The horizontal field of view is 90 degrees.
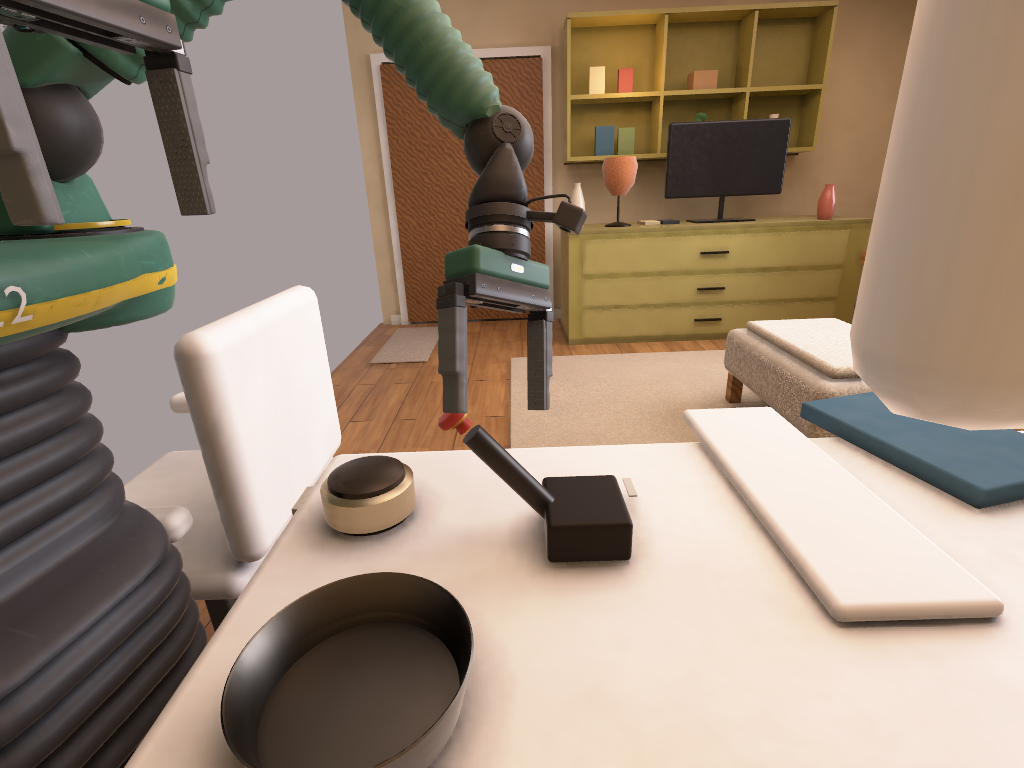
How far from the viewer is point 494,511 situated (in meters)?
0.635

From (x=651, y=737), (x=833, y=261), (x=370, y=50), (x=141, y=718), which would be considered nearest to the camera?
(x=651, y=737)

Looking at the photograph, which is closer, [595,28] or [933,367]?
[933,367]

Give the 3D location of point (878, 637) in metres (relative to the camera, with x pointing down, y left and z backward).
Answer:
(0.219, -0.317, -0.440)

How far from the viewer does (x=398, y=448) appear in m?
2.438

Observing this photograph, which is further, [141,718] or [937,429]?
[937,429]

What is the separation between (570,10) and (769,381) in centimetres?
339.9

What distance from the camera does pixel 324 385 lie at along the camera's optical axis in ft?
3.965

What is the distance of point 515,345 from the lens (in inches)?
156.83

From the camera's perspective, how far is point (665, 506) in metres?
0.631

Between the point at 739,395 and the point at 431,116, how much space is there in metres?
3.233

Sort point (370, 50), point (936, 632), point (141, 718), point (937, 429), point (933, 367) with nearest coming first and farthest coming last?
point (933, 367) → point (936, 632) → point (141, 718) → point (937, 429) → point (370, 50)

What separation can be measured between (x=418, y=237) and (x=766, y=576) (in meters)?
4.351

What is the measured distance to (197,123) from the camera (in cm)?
37.7

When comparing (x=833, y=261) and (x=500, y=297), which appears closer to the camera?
(x=500, y=297)

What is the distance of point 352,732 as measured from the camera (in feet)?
1.229

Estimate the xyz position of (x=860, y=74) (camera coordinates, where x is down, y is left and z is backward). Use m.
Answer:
(-2.480, -2.792, -4.073)

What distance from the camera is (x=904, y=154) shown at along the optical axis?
154 millimetres

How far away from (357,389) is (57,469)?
2772 mm

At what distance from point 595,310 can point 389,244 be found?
6.521ft

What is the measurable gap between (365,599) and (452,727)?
0.145 meters

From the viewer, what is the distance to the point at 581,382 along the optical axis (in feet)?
10.217

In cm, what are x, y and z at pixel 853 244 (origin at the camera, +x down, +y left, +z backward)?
(-100.7, -246.5, -367.0)
